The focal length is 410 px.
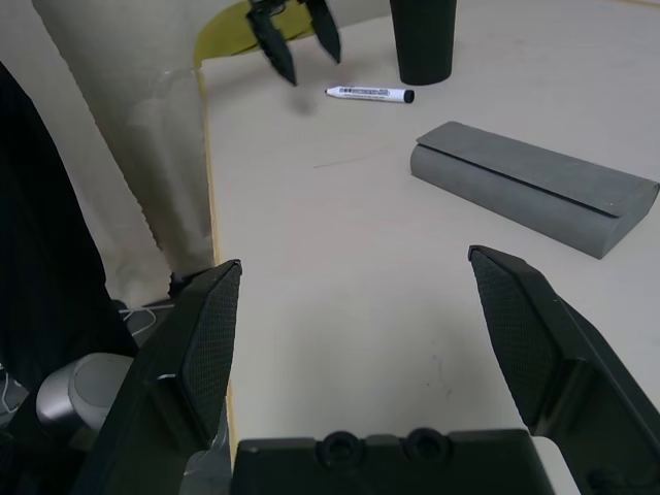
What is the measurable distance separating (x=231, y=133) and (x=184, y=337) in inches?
15.40

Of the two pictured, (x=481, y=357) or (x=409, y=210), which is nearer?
(x=481, y=357)

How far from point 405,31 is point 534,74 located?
14.5 centimetres

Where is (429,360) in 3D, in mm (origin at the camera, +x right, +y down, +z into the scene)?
(55, 59, 213)

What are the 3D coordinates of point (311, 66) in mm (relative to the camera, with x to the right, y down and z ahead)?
(-18, -250, 558)

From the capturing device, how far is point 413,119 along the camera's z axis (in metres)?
0.400

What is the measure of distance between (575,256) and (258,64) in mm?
516

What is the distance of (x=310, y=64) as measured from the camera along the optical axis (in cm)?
56.3

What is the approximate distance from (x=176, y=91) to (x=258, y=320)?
0.961 metres

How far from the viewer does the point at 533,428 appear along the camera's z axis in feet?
0.296

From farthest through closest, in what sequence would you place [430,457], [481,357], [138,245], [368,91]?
1. [138,245]
2. [368,91]
3. [481,357]
4. [430,457]

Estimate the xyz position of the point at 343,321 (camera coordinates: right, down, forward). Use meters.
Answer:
(0.011, 0.043, 0.239)

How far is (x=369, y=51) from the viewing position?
56.5cm

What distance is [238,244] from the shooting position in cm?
30.3

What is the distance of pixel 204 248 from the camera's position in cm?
132.7

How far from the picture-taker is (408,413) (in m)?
0.195

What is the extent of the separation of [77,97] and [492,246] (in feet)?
3.304

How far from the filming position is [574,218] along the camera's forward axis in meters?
0.237

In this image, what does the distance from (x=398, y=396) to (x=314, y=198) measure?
178 mm

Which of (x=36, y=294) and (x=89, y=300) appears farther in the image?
(x=89, y=300)

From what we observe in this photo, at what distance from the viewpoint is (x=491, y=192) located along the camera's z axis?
0.900ft

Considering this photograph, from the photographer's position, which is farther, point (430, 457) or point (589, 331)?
point (589, 331)

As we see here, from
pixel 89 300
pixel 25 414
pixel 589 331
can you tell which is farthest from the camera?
pixel 89 300
